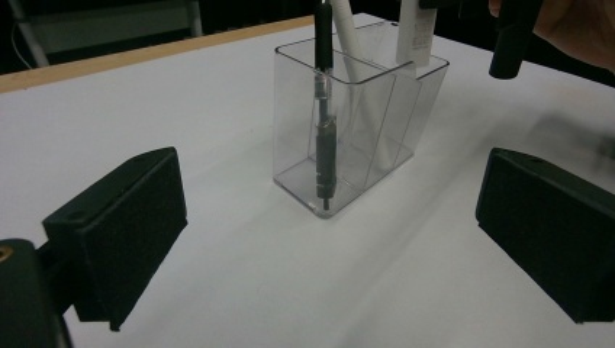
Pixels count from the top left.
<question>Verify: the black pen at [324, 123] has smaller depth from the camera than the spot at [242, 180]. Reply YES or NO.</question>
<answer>YES.</answer>
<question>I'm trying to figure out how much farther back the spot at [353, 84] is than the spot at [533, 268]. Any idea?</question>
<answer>Around 8.8 cm.</answer>
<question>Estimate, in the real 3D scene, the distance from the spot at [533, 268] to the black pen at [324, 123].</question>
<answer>Around 12.7 cm.</answer>
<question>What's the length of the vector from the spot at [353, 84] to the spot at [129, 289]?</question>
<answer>Around 12.8 cm.</answer>
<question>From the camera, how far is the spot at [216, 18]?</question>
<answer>Around 234.1 cm.</answer>
